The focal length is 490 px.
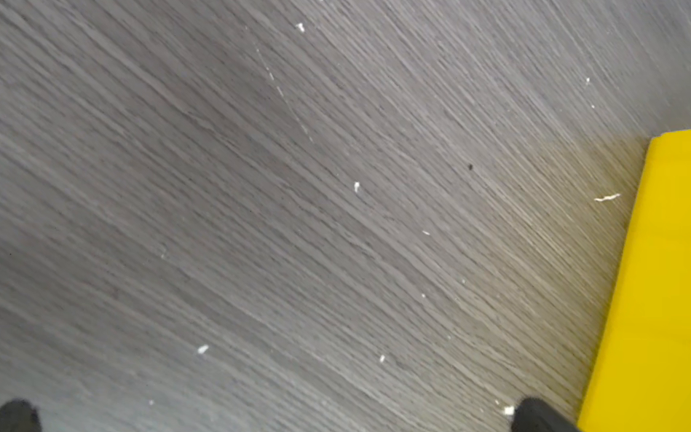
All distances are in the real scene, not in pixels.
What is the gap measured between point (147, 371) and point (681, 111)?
33.0 centimetres

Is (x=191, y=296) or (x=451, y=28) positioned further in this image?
(x=451, y=28)

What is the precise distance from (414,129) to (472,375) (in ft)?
0.304

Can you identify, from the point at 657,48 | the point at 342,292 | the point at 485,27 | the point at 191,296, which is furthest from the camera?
the point at 657,48

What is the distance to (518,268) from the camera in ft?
0.745

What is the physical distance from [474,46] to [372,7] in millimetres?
55

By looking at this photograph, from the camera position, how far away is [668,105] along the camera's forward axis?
1.028 feet

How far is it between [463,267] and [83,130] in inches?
5.86

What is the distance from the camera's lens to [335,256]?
0.168 meters

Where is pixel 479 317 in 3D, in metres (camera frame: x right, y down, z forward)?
(0.050, 0.036, 0.212)

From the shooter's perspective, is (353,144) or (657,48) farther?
(657,48)

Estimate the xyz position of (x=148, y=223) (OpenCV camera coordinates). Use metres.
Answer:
(-0.054, 0.002, 0.128)

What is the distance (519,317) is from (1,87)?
208 millimetres

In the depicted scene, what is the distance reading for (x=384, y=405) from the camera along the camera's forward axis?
182 millimetres

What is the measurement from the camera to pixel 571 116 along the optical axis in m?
0.253

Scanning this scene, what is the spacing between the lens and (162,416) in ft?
0.433

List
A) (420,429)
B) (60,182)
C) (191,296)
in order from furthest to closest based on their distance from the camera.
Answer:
(420,429)
(191,296)
(60,182)

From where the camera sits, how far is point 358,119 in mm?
173

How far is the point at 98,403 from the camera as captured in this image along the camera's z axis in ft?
0.398

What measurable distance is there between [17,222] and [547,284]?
0.213 metres

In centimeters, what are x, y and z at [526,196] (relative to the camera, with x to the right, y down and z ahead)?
(7.6, -1.0, 23.1)

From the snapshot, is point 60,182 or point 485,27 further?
point 485,27

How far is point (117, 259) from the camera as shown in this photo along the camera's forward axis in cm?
12.3
